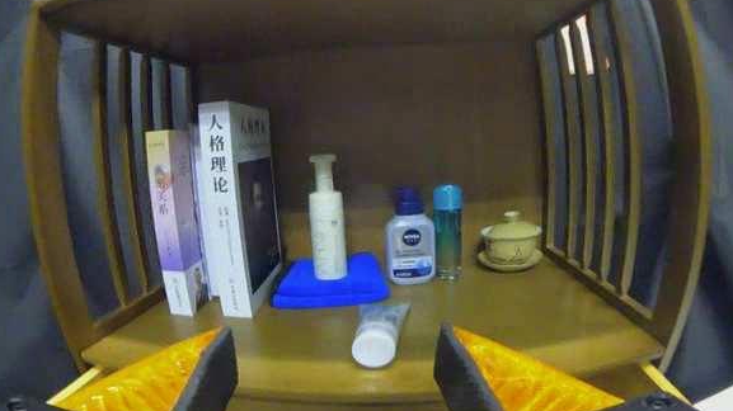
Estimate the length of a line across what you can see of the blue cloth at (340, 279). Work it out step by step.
Actual span ~ 12.7 cm
Edges: (277, 287), (383, 275)
Span in pixels = sqrt((383 - 277)**2 + (287 - 275)**2) = 107 px
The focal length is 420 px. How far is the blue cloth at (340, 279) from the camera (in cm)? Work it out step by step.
Distance = focal length * actual span / span in pixels = 420 * 12.7 / 107 = 49.9 cm
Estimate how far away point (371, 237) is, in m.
0.605
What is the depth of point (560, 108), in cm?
52.5
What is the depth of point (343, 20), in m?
0.448
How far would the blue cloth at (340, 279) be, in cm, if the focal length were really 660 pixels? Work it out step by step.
Distance = focal length * actual span / span in pixels = 660 * 12.7 / 107 = 78.3 cm
